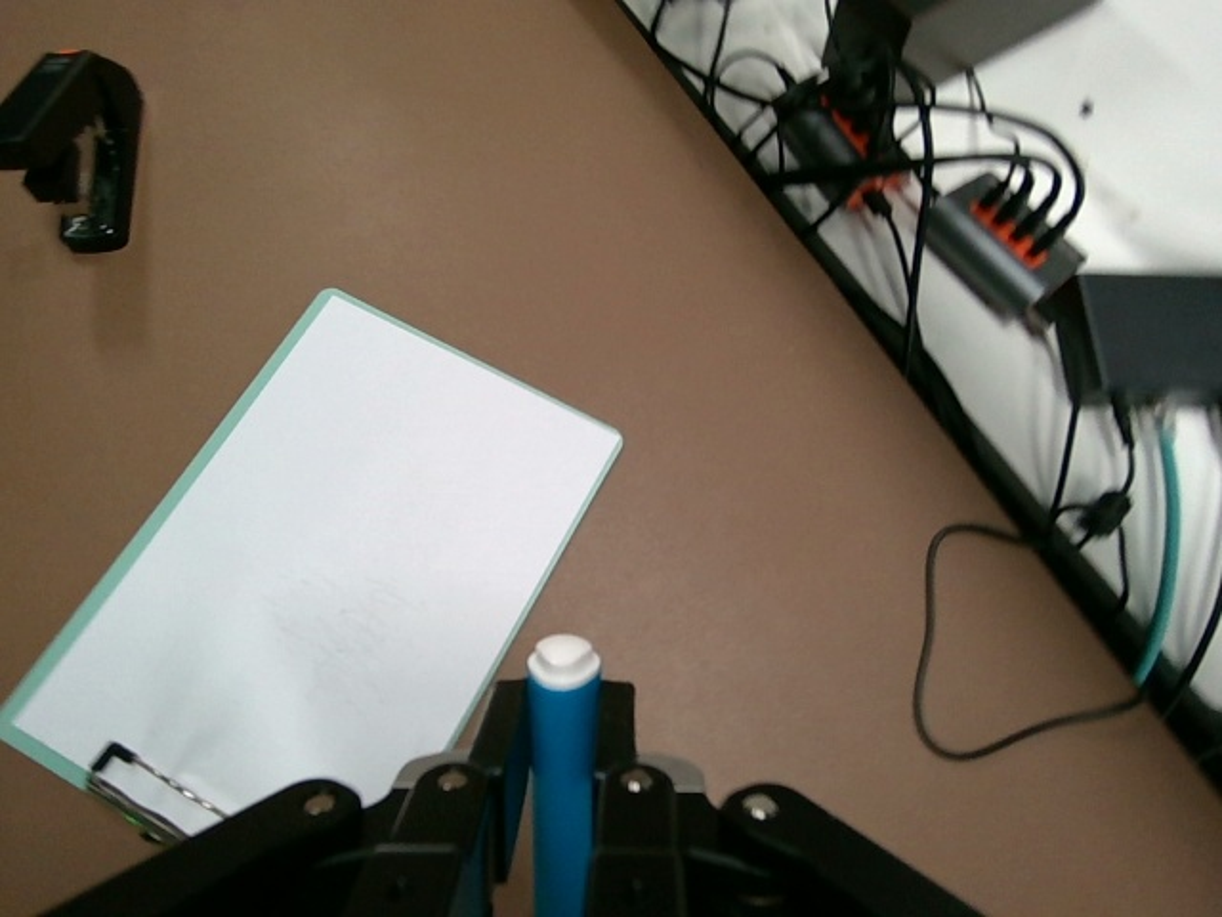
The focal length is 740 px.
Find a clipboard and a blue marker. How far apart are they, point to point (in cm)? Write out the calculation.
Clipboard: pixel (312, 612), depth ≈ 41.1 cm
Blue marker: pixel (562, 667), depth ≈ 14.7 cm
Difference across the image ≈ 16.5 cm
Depth difference = 41.1 − 14.7 = 26.4 cm
Straight-line distance = √(difference across the image² + depth difference²) = √(16.5² + 26.4²) = 31.1 cm
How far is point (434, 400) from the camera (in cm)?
45.6
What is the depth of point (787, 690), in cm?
40.7
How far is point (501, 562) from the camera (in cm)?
42.4
